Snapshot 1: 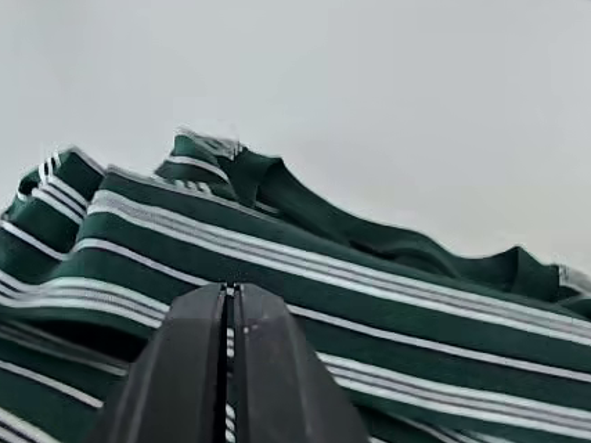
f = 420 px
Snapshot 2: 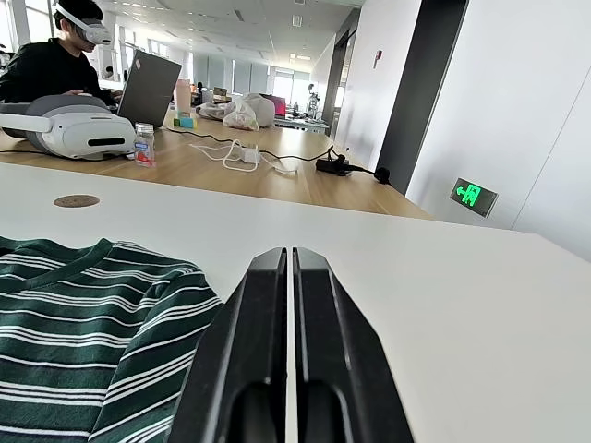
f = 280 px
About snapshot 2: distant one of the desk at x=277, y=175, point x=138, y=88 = point x=138, y=88
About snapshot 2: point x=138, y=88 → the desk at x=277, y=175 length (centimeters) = 50.4
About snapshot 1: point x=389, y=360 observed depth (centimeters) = 14.7
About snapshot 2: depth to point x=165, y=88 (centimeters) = 93.9
